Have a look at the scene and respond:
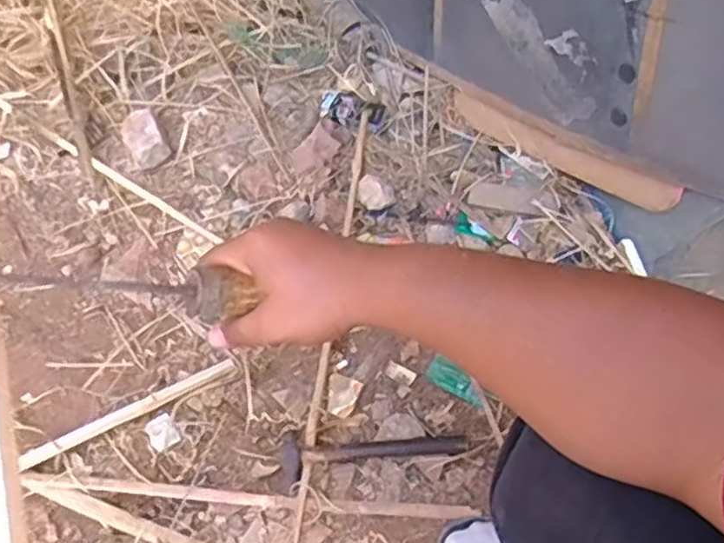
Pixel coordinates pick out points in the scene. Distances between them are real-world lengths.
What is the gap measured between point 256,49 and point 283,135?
0.241m

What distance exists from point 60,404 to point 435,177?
63.3 centimetres

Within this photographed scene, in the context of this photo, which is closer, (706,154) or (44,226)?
(706,154)

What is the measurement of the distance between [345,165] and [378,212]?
0.353 ft

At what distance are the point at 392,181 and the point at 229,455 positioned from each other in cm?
49.2

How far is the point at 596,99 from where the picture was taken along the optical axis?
0.909 metres

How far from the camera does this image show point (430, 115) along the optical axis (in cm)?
118.7

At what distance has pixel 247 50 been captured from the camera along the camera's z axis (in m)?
1.326

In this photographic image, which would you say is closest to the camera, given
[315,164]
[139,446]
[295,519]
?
[295,519]

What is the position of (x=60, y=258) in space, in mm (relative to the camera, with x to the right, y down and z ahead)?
(-466, -19, 1142)

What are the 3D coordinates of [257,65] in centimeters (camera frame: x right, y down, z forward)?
(-18.7, -38.1, 131.3)

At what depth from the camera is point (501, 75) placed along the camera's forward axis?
1068mm

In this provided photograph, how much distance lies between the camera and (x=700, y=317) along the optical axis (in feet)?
1.069

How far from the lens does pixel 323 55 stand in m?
1.343

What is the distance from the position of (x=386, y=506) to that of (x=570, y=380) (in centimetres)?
53.7

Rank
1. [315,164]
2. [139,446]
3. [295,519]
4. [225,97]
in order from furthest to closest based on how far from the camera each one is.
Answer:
1. [225,97]
2. [315,164]
3. [139,446]
4. [295,519]

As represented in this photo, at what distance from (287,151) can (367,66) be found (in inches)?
10.09

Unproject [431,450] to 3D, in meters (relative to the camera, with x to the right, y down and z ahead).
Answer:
(0.088, 0.223, 0.838)

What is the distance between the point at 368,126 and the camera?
3.895 ft

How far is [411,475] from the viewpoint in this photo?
84.4 centimetres

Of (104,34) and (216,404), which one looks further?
(104,34)

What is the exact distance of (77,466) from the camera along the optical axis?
90.2cm

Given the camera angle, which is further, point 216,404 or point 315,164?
point 315,164
